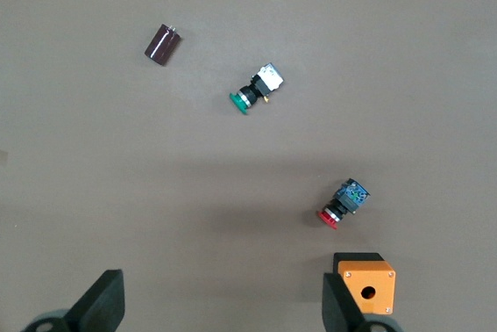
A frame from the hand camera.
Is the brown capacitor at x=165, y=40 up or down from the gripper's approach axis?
The gripper should go up.

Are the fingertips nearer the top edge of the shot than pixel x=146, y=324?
Yep.

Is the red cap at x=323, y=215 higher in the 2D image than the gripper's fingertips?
Yep.

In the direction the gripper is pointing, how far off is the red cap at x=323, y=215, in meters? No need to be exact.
About 0.36 m.

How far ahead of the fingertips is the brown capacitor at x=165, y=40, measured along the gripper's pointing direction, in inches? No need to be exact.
About 14 in.

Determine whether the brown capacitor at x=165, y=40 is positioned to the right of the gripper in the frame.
Nope.

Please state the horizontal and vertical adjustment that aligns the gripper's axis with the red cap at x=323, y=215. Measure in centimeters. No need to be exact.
Shift 13 cm right and 8 cm down.

